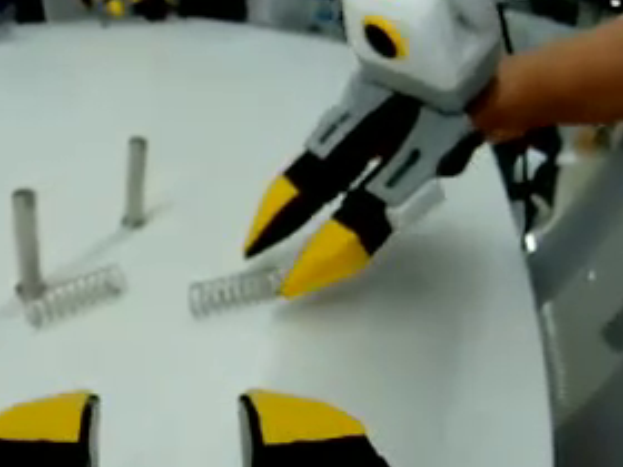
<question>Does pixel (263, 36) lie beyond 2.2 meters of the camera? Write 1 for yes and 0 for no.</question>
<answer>0</answer>
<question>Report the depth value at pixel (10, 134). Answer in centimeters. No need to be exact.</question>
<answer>The depth is 37 centimeters.</answer>
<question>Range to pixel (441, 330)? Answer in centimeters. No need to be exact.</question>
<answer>The camera is 27 centimeters from pixel (441, 330).</answer>
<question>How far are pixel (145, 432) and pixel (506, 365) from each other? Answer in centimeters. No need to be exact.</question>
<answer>~19 centimeters</answer>
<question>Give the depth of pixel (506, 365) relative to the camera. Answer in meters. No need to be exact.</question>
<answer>I'd estimate 0.25 meters.</answer>
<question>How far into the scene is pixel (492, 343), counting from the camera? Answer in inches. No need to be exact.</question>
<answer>The camera is 10 inches from pixel (492, 343).</answer>
